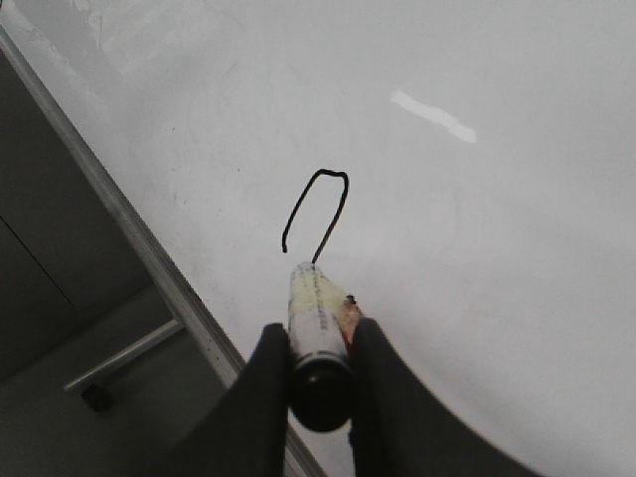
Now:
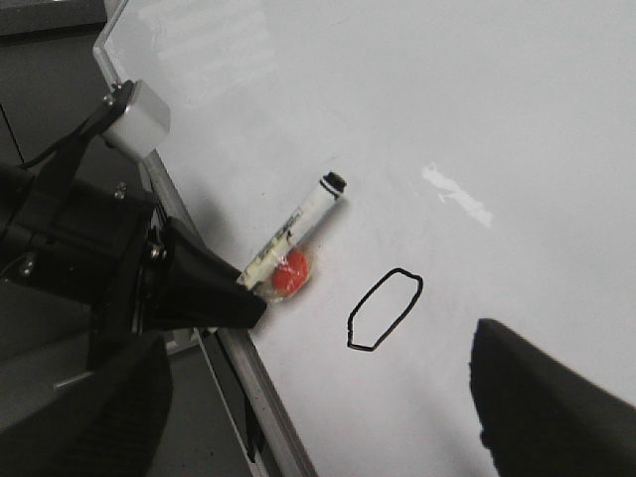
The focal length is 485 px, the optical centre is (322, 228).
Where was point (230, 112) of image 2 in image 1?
[122, 50]
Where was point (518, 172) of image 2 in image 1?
[424, 17]
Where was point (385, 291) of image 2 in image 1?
[312, 199]
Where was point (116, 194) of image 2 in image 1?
moved
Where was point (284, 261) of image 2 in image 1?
moved
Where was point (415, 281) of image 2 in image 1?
[341, 179]
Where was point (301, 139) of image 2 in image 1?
[197, 55]
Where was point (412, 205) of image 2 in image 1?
[322, 93]
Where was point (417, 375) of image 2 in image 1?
[360, 281]
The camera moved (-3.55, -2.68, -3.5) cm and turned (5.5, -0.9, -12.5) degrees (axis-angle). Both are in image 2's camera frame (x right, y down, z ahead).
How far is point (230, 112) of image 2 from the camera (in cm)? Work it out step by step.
Same point in image 1: (122, 50)
Lens distortion: small
Without the rotation = (122, 50) rotated by (-5.5, 0.9, 12.5) degrees = (174, 65)
Shift in x = 174 - 230 = -56 px
Pixels from centre = 174 - 322 = -148 px
Depth = (focal length × move right - pixels from centre × move ahead) / shift = (485 × (-3.55) - (-148) × (-3.5)) / (-56) = (-1721.75 - 518) / (-56) = -2239.75 / (-56) = 40.0 cm
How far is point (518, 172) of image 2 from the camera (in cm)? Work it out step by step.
Same point in image 1: (424, 17)
Lens distortion: small
Without the rotation = (424, 17) rotated by (-5.5, 0.9, 12.5) degrees = (465, 96)
Shift in y = 96 - 172 = -76 px
Pixels from centre = 96 - 228 = -132 px
Depth = (focal length × move down - pixels from centre × move ahead) / shift = (485 × (-2.68) - (-132) × (-3.5)) / (-76) = (-1299.8 - 462) / (-76) = -1761.8 / (-76) = 23.2 cm
